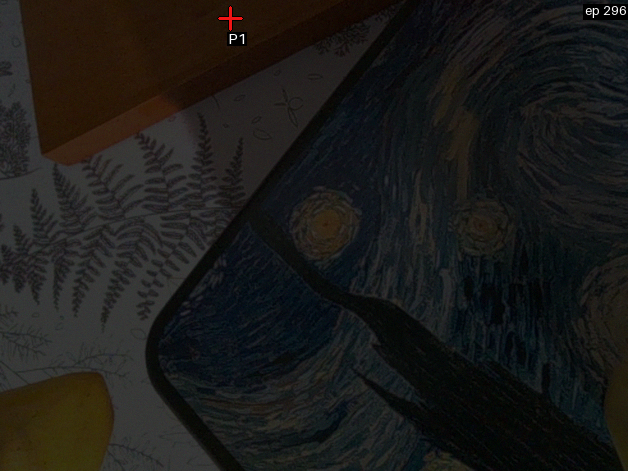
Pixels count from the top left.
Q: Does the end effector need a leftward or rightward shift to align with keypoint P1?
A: Left
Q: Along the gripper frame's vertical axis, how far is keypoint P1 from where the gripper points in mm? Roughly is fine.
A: Up 52 millimetres
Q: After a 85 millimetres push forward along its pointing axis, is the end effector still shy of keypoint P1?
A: Yes
